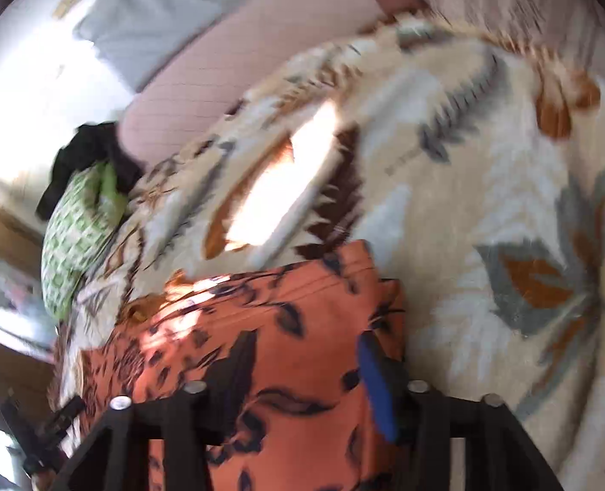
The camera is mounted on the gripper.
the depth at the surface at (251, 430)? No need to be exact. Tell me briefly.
About 12 centimetres.
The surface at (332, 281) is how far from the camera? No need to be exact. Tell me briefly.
It's 14 centimetres away.
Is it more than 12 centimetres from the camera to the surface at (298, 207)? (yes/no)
yes
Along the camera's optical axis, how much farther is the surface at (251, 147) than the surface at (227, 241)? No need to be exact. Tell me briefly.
Roughly 7 centimetres.
